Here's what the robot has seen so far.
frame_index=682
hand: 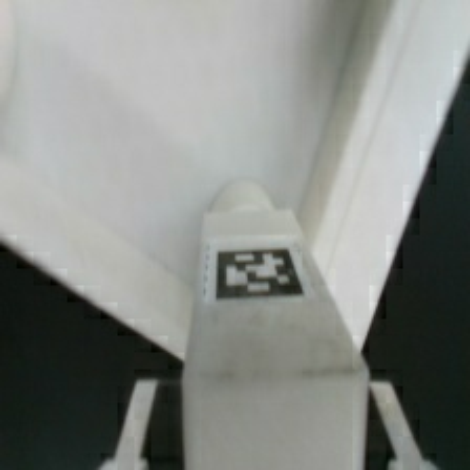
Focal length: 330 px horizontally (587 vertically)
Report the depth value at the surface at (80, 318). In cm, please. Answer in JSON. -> {"result_cm": 15.0}
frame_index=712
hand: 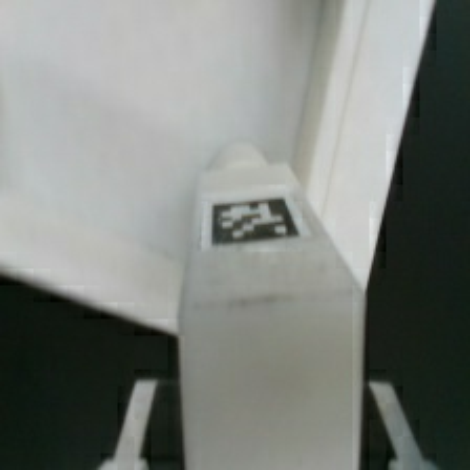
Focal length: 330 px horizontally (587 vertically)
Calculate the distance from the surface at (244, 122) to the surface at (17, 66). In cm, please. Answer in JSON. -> {"result_cm": 9.0}
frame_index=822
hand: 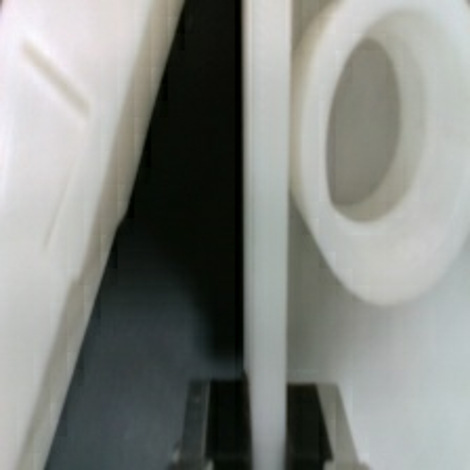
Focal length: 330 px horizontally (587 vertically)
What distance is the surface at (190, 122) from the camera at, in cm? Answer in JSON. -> {"result_cm": 9.8}
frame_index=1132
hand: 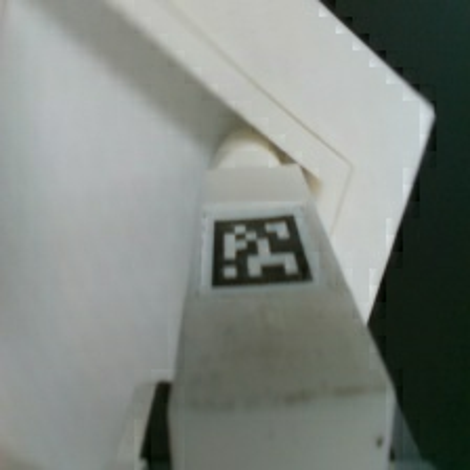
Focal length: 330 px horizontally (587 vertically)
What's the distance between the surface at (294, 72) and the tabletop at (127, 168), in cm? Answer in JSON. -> {"result_cm": 7.1}
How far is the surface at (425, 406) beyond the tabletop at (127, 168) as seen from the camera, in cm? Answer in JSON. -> {"result_cm": 2.8}
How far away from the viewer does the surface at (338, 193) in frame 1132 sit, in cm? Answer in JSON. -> {"result_cm": 11.4}
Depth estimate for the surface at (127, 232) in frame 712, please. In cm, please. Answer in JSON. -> {"result_cm": 14.3}
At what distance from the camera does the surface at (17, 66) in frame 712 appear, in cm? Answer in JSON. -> {"result_cm": 13.0}
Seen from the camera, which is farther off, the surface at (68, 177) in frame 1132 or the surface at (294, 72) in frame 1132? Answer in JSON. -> {"result": "surface at (68, 177) in frame 1132"}
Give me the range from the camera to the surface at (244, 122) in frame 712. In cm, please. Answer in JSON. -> {"result_cm": 13.7}
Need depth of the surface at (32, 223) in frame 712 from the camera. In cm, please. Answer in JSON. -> {"result_cm": 13.0}
